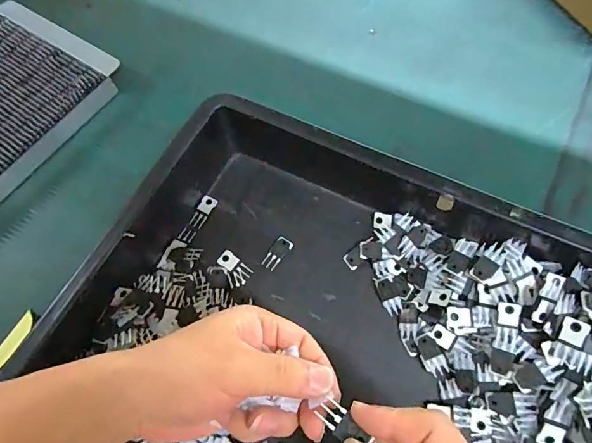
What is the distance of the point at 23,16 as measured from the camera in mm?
513

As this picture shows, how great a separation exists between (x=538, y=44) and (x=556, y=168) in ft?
0.597

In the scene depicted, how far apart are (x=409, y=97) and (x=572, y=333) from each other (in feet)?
0.965

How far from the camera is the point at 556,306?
0.948 feet

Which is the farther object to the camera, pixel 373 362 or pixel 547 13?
pixel 547 13

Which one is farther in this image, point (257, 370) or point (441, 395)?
point (441, 395)

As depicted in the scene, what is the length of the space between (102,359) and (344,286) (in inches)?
8.17

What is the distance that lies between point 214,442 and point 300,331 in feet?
0.406

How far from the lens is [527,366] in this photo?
29.9 cm

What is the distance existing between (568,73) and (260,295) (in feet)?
1.409

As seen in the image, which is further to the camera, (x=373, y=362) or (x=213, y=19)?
(x=213, y=19)

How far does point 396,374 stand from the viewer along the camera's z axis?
33.2 cm

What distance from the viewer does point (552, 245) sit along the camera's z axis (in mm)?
327

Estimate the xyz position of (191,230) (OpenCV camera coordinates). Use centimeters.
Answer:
(-10.2, 0.9, 38.8)

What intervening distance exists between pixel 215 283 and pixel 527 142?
356 millimetres

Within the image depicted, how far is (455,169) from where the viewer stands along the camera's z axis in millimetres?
409

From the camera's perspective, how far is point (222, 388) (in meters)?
0.215

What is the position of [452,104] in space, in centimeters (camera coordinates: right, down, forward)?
(18.0, -13.5, 45.9)

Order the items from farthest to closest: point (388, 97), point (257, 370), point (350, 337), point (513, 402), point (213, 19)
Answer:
point (213, 19) > point (388, 97) > point (350, 337) > point (513, 402) > point (257, 370)

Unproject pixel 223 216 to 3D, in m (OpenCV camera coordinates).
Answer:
(-0.072, -0.005, 0.396)

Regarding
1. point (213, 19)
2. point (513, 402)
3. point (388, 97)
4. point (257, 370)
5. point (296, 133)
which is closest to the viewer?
point (257, 370)

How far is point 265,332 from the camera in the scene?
0.252 m

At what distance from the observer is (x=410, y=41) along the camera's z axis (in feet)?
1.648
